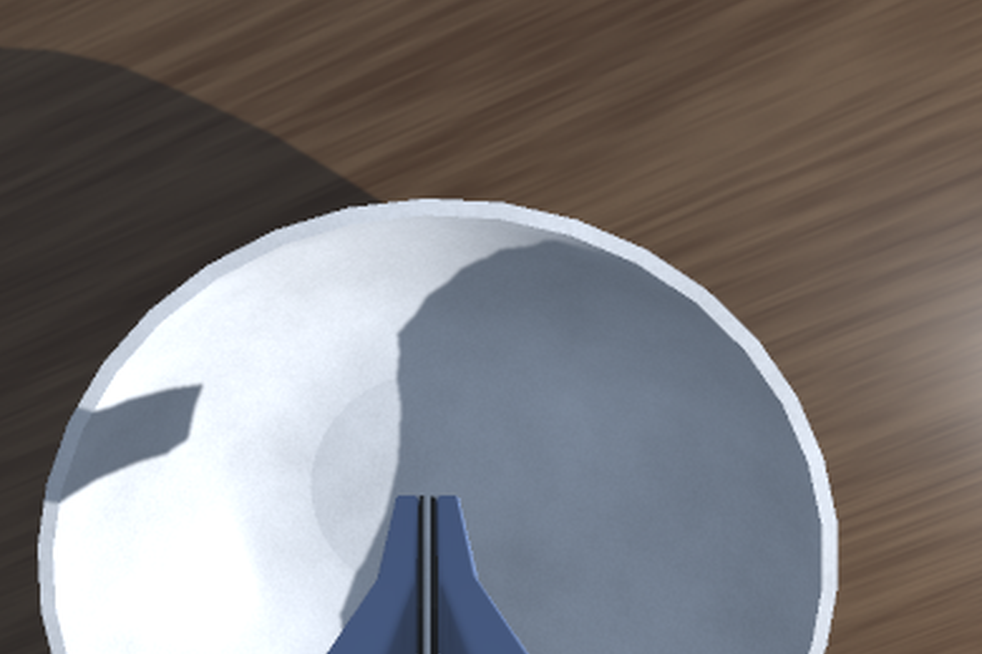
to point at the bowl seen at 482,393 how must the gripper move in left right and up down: 1.4 centimetres right / 1.1 centimetres up
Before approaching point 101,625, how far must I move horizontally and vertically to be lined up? 7.1 centimetres left / 2.8 centimetres down
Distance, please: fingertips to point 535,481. 5.7 centimetres
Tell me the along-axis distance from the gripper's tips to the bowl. 4.8 centimetres
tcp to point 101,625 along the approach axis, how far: 0.9 centimetres
